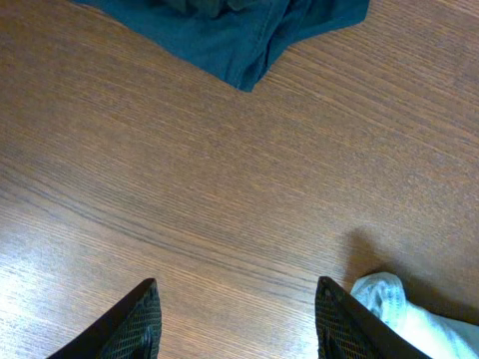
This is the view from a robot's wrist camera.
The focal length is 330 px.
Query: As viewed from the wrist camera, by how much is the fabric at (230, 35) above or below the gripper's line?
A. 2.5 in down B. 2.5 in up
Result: B
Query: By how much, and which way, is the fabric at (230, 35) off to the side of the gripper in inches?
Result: 0.3 in to the left
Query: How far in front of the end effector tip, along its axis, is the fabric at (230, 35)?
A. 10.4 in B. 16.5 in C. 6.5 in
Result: C
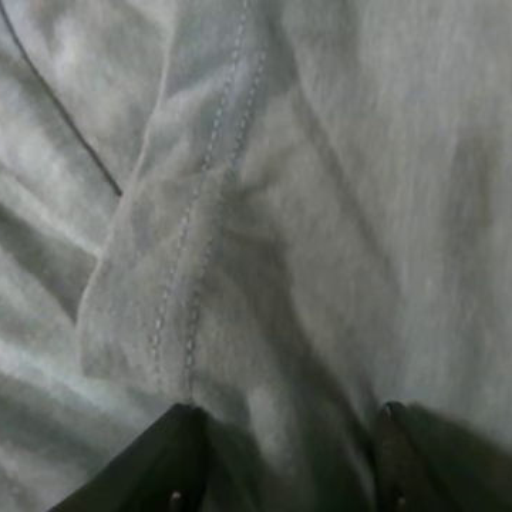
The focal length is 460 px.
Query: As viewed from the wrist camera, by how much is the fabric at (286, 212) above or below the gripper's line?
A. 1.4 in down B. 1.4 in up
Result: B
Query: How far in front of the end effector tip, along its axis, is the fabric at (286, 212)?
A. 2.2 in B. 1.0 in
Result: B
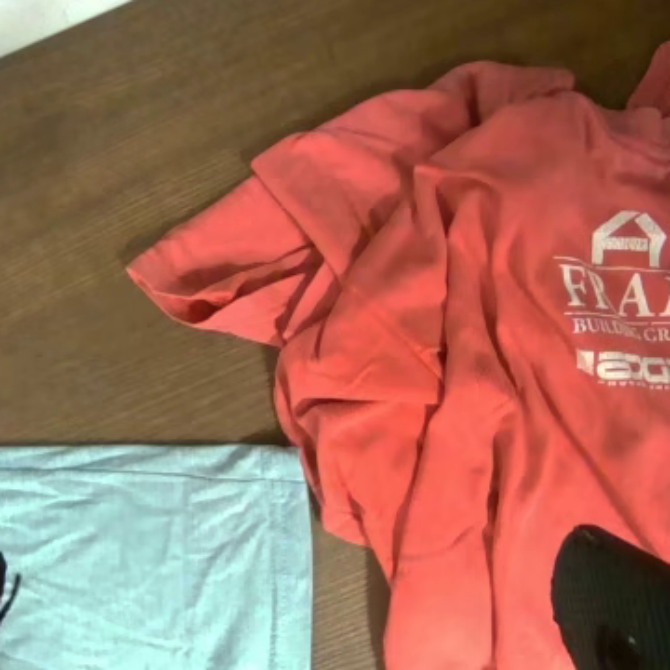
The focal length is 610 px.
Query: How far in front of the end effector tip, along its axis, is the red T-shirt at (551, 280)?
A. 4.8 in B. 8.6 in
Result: B
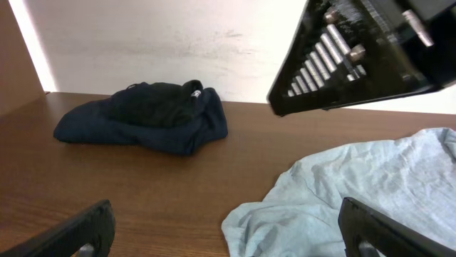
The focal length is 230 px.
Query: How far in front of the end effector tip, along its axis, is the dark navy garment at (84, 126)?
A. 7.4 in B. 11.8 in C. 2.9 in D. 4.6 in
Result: B
